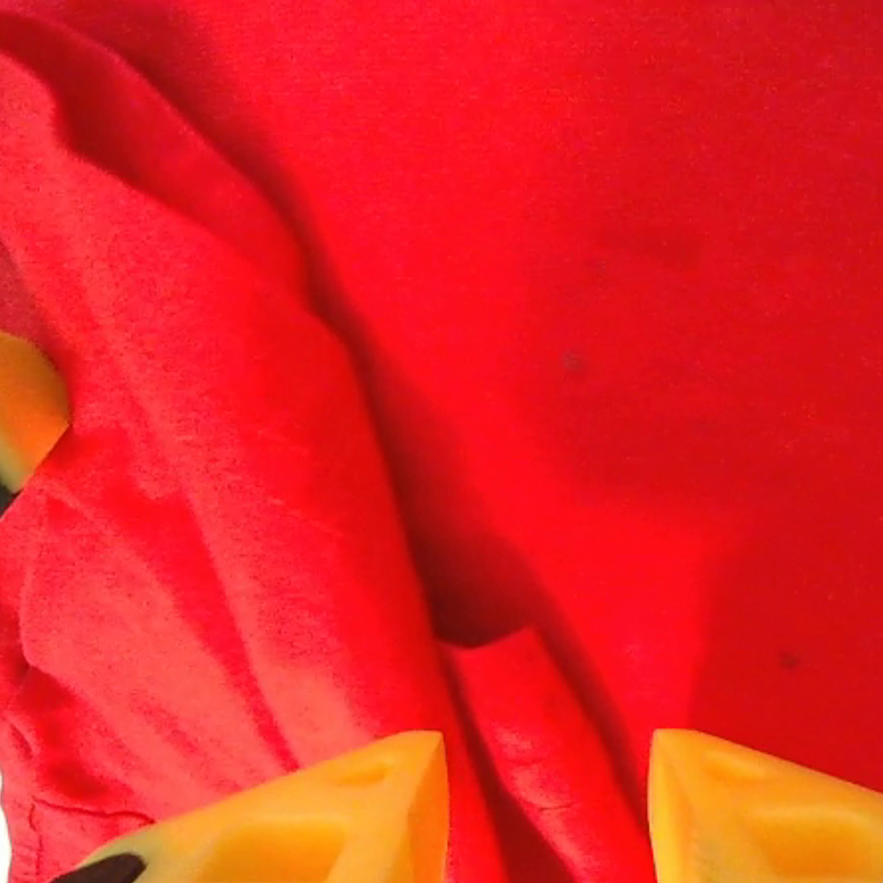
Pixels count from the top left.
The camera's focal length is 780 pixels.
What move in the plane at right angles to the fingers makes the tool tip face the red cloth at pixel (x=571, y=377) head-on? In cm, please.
0.3cm right; 4.3cm up.
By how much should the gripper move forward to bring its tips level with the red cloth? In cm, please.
Approximately 1.9cm.
